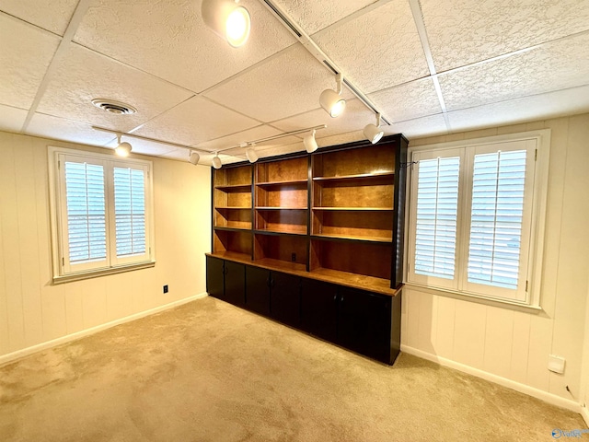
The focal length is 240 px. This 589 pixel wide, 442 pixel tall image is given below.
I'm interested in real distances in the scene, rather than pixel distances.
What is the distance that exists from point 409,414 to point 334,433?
65 centimetres

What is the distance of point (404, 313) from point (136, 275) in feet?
12.0

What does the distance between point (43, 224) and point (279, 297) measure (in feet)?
9.50

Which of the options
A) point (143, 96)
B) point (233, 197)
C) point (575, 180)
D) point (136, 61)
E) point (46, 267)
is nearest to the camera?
point (136, 61)

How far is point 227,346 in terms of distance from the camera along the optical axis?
2.81 m

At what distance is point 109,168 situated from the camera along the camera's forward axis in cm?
313

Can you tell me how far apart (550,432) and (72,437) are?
3.46 metres

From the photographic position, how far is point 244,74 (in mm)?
1356

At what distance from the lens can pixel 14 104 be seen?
1.77 m

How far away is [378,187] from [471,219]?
982 millimetres

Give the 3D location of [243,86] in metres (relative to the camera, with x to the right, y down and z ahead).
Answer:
(-0.32, -0.84, 1.49)

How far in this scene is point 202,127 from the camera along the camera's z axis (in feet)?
7.41

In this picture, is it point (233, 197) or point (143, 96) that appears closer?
point (143, 96)

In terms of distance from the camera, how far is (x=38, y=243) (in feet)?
8.75

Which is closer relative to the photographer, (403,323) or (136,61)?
(136,61)

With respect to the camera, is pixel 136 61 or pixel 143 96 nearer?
pixel 136 61

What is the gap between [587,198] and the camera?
1.90 meters

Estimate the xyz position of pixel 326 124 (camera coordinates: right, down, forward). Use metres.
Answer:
(0.29, -0.89, 2.20)

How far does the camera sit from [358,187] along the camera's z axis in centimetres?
302

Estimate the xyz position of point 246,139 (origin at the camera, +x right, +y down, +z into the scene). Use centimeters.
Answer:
(-54, -92, 268)

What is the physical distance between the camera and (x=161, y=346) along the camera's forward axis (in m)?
2.79

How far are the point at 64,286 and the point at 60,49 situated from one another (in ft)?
9.40

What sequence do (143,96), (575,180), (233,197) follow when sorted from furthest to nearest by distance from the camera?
(233,197) > (575,180) > (143,96)
